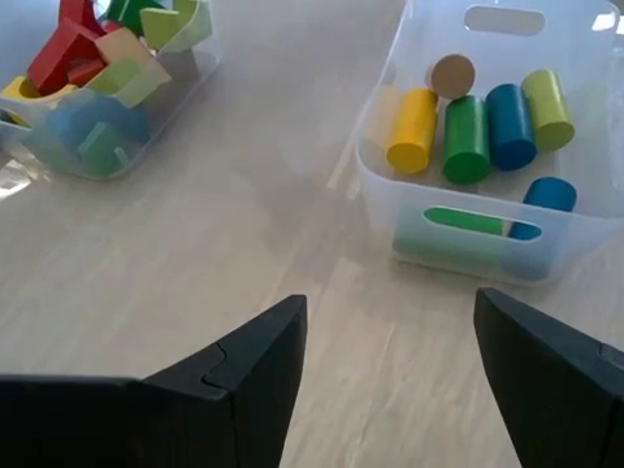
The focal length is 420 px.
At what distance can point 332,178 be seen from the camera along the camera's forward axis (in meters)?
0.31

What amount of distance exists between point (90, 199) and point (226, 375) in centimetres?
30.2

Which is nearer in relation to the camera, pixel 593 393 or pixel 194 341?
pixel 593 393

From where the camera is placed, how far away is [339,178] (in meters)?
0.31

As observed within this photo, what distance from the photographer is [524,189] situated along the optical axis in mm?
284

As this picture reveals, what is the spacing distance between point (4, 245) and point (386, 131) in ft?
0.92

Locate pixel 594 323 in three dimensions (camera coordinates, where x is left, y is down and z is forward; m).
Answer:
(-0.162, 0.051, 0.229)

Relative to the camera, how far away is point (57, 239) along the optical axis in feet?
0.99

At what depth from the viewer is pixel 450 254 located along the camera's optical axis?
0.24 meters

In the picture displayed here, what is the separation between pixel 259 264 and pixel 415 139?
0.435 feet

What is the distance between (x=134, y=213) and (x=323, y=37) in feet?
0.82

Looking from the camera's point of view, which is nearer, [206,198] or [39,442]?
[39,442]

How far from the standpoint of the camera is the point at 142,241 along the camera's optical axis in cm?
29.4

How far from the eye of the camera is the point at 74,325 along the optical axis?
0.26m

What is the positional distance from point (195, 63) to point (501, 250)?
29.6cm

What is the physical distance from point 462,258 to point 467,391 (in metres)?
0.07

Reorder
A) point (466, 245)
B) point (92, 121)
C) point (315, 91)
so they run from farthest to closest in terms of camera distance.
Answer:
point (315, 91), point (92, 121), point (466, 245)

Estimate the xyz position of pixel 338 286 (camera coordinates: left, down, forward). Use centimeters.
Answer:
(-1.7, 3.3, 26.0)

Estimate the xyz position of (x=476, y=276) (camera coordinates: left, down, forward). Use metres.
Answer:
(-0.101, 0.026, 0.252)

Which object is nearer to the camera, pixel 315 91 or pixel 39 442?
pixel 39 442

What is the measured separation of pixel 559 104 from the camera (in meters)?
0.28

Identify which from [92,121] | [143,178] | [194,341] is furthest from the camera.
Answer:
[143,178]

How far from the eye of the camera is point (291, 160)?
324mm
